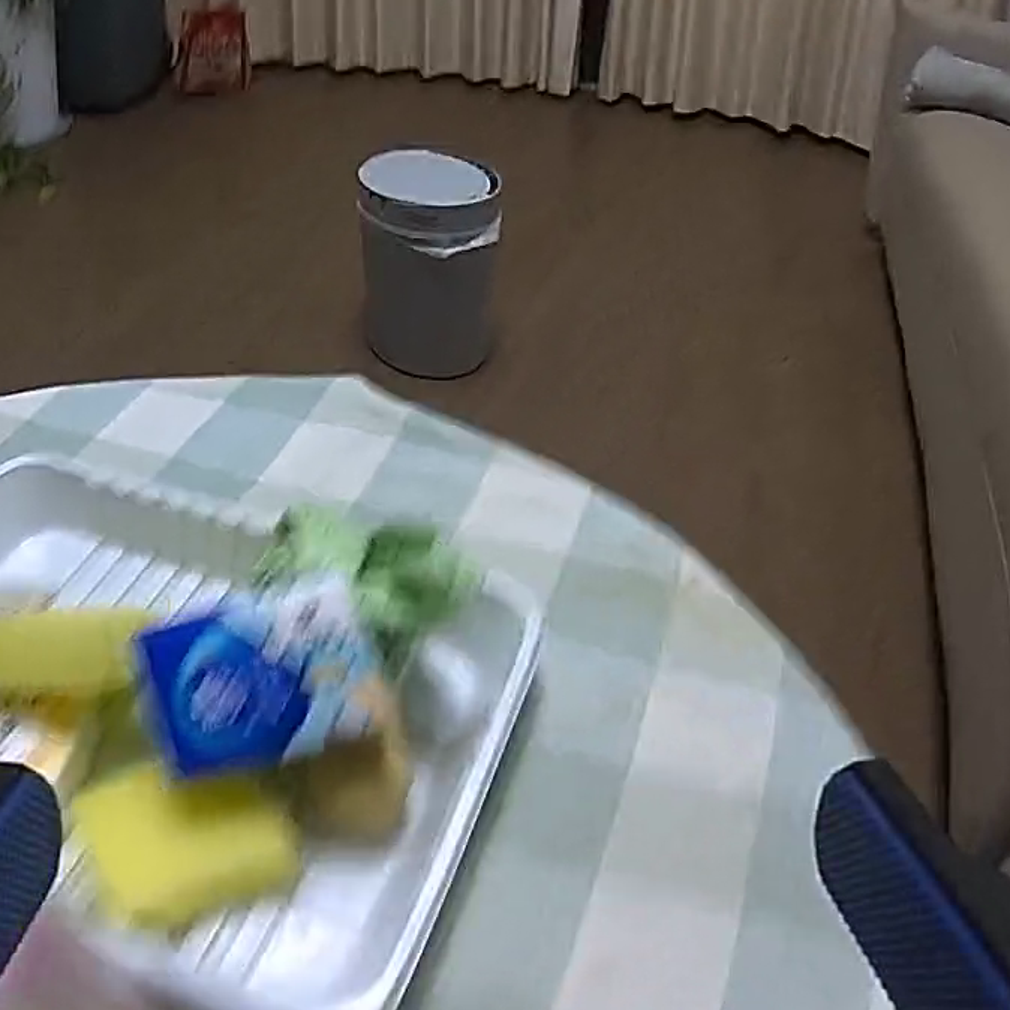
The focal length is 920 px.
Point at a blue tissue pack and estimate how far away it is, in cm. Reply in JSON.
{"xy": [252, 681], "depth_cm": 27.5}
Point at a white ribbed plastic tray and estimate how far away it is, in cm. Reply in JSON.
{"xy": [310, 971], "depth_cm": 26.3}
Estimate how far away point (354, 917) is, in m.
0.279
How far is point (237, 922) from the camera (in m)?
0.276
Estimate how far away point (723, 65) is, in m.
2.358
